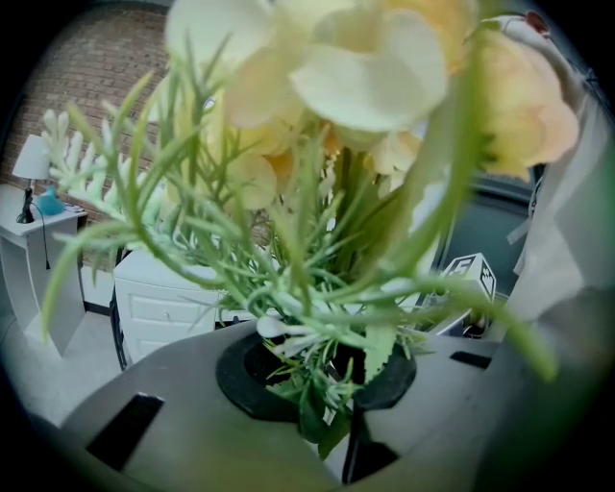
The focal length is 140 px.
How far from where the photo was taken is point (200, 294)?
434mm
